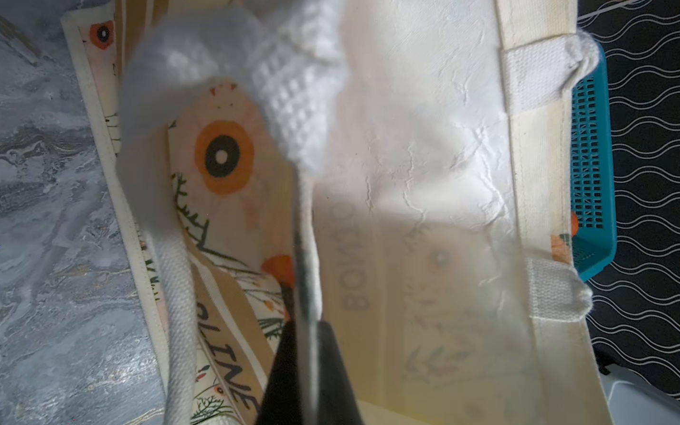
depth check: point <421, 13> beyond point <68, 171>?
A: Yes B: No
B
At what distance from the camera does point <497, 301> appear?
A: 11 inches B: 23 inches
A
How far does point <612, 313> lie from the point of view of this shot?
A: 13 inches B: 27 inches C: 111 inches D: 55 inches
B
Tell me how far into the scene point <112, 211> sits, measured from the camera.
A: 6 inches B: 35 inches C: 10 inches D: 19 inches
C
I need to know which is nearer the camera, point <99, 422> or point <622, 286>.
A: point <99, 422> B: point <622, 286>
A
